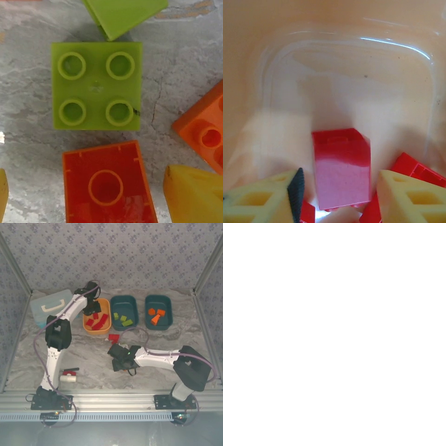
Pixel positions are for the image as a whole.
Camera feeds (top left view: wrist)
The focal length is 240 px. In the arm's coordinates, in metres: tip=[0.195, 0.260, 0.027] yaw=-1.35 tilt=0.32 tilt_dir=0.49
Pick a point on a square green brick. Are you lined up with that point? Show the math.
Square green brick: pixel (95, 85)
Spot straight below the gripper: (85, 177)
Error right in the picture ≈ 0.004 m
Error up in the picture ≈ 0.037 m
Picture right, in the arm's axes = (cos(yaw), sin(yaw)) = (cos(-1.35), sin(-1.35)) = (0.219, -0.976)
Picture up, in the arm's axes = (-sin(yaw), cos(yaw)) = (0.976, 0.219)
Move = error right × picture right + error up × picture up = 0.004 × (0.219, -0.976) + 0.037 × (0.976, 0.219) = (0.037, 0.004) m
Target = tip + move = (0.195, 0.260) + (0.037, 0.004) = (0.232, 0.264) m
Distance to move = √(0.037² + 0.004²) = 0.037 m
Lined up (within 0.02 m)? 0.037 ≥ 0.02, so no
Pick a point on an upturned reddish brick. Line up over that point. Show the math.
Upturned reddish brick: pixel (109, 188)
Spot straight below the gripper: (85, 177)
Error right in the picture ≈ 0.010 m
Error up in the picture ≈ -0.002 m
Picture right, in the arm's axes = (cos(yaw), sin(yaw)) = (cos(-1.35), sin(-1.35)) = (0.219, -0.976)
Picture up, in the arm's axes = (-sin(yaw), cos(yaw)) = (0.976, 0.219)
Move = error right × picture right + error up × picture up = 0.010 × (0.219, -0.976) + (-0.002) × (0.976, 0.219) = (0.000, -0.010) m
Target = tip + move = (0.195, 0.260) + (0.000, -0.010) = (0.195, 0.250) m
Distance to move = √(0.000² + (-0.010)²) = 0.010 m
Already lined up (within 0.02 m)? 0.010 < 0.02, so yes
